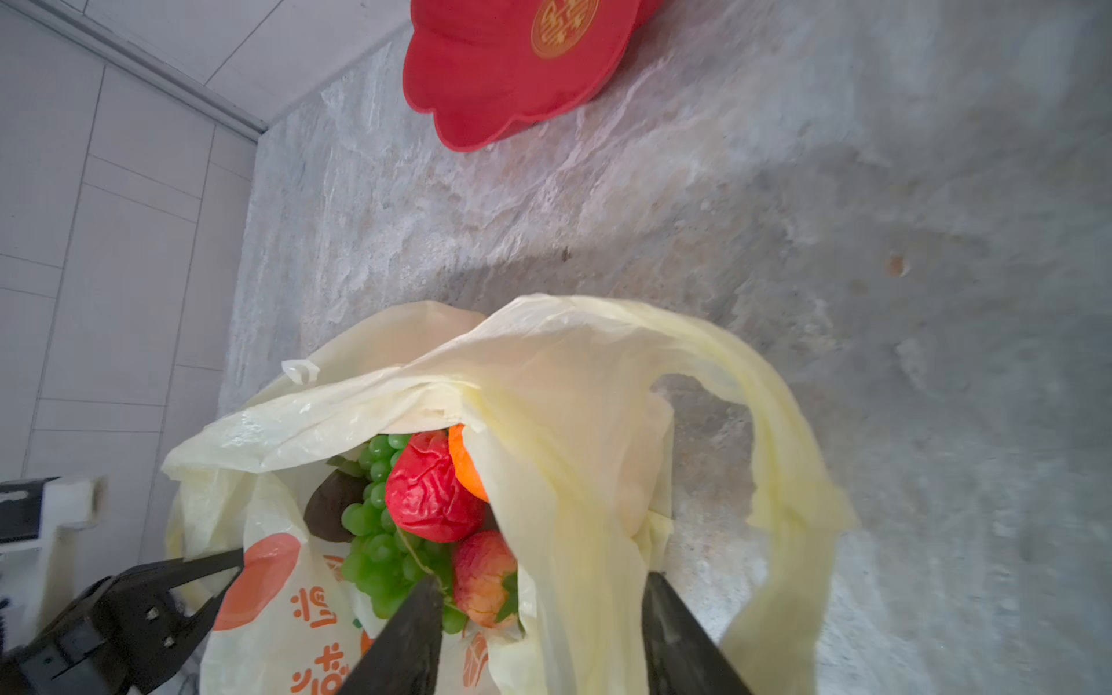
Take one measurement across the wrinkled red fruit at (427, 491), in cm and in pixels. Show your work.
Physical span ~ 6.3 cm
Edge pixels: (404, 450), (455, 541)
Span in the image = sqrt((455 - 404)**2 + (541 - 450)**2) = 104 px
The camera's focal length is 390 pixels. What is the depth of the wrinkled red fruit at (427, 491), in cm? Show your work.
Distance from the camera = focal length * physical span / span in the image = 390 * 6.3 / 104 = 23.6 cm
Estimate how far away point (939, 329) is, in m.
0.168
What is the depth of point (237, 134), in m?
0.657
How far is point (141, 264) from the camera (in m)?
0.577
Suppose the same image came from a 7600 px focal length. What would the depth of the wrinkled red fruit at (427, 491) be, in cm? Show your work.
Distance from the camera = focal length * physical span / span in the image = 7600 * 6.3 / 104 = 460.4 cm
